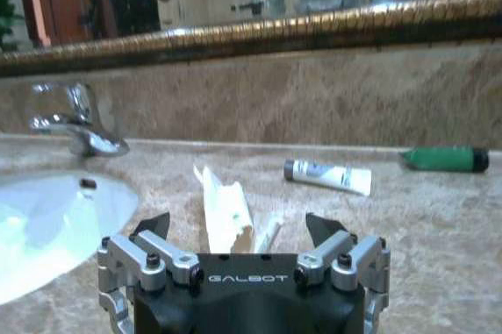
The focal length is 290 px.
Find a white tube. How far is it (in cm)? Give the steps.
Pixel: (348, 180)
Opposite edges: (284, 171), (370, 183)
Apparent size = sqrt((370 - 284)^2 + (183 - 171)^2) = 87 px
Actual size ≈ 11.3 cm
Depth = focal length * actual size / apparent size = 290 * 11.3 / 87 = 37.7 cm
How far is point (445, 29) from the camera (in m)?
0.419
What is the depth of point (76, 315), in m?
0.251
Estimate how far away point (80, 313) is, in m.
0.253
